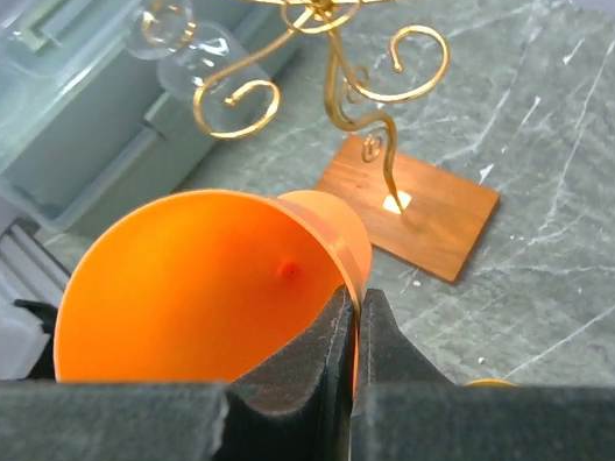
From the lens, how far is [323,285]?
18.7cm

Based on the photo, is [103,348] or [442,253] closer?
[103,348]

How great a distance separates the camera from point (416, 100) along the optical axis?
0.669m

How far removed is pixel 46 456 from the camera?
0.033m

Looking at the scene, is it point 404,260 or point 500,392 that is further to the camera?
point 404,260

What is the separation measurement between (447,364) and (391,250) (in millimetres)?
142

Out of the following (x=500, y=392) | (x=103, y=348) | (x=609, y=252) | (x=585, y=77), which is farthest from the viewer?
(x=585, y=77)

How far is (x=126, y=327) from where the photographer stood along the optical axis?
0.159 meters

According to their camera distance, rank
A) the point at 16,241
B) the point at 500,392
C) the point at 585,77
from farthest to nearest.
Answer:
the point at 16,241 → the point at 585,77 → the point at 500,392

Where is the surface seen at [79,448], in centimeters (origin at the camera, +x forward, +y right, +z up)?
(3.3, -1.4, -1.3)

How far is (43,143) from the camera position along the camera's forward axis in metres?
0.588

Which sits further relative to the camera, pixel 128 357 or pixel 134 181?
pixel 134 181

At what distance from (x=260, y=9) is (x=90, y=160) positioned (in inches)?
10.99

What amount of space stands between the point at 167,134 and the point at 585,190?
50.7 cm

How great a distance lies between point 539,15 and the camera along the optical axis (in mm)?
656

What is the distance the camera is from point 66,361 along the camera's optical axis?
0.474 ft

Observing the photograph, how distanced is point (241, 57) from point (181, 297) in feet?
0.965

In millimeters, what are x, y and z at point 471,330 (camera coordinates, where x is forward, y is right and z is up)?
(532, 179, -109)

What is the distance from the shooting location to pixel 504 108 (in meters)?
0.620

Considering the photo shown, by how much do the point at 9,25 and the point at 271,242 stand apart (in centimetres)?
61.4

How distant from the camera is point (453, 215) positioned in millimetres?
570

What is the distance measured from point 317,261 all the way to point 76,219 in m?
0.525

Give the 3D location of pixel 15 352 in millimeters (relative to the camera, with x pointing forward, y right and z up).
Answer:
(506, -266, -113)
